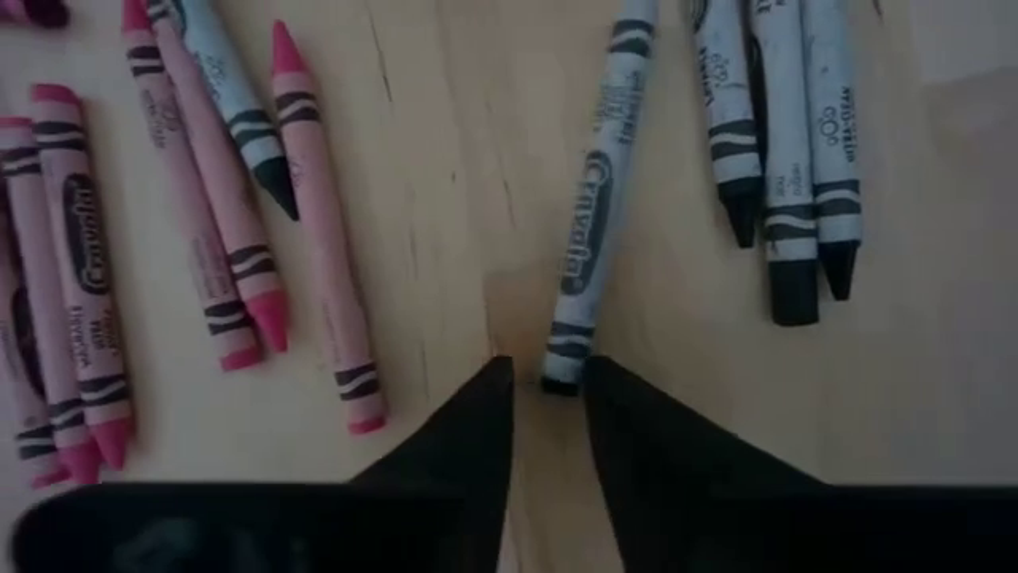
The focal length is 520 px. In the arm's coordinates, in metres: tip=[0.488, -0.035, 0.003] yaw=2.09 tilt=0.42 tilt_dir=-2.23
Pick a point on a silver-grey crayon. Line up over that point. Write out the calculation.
Silver-grey crayon: at (587, 239)
Where the gripper would land: (559, 380)
Offset right in the picture ≈ 0.006 m
Offset up in the picture ≈ 0.029 m
Picture right, in the arm's axes = (cos(yaw), sin(yaw)) = (cos(2.09), sin(2.09)) = (-0.496, 0.868)
Picture up, in the arm's axes = (-sin(yaw), cos(yaw)) = (-0.868, -0.496)
Move = offset right × picture right + offset up × picture up = 0.006 × (-0.496, 0.868) + 0.029 × (-0.868, -0.496) = (-0.028, -0.009) m
Target = tip + move = (0.488, -0.035) + (-0.028, -0.009) = (0.460, -0.044) m
Length of the move = √((-0.028)² + (-0.009)²) = 0.029 m
Lined up already (within 0.02 m)? 0.029 ≥ 0.02, so no
